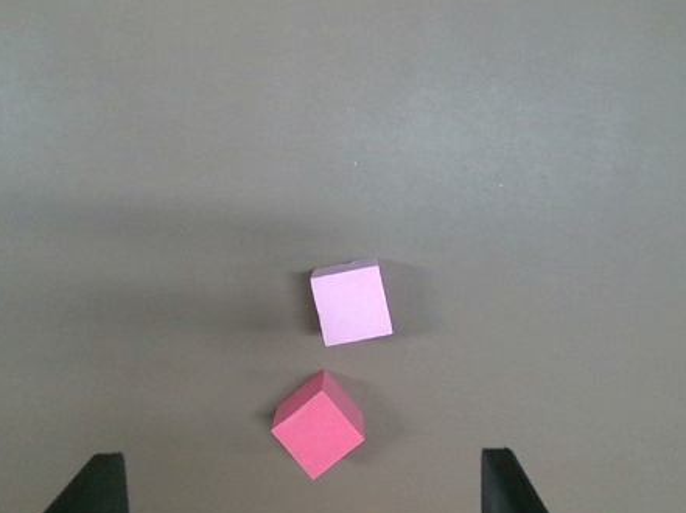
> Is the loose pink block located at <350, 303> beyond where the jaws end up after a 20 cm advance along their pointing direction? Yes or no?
Yes.
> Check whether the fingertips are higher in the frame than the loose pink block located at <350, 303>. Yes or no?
No.
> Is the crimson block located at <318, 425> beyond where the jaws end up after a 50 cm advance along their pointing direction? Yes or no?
No.
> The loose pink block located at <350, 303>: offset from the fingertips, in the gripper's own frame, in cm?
Go 2 cm right, 4 cm down and 35 cm forward.
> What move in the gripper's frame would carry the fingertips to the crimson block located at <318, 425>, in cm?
In gripper coordinates, the offset from the fingertips to the crimson block located at <318, 425> is 1 cm left, 14 cm down and 34 cm forward.
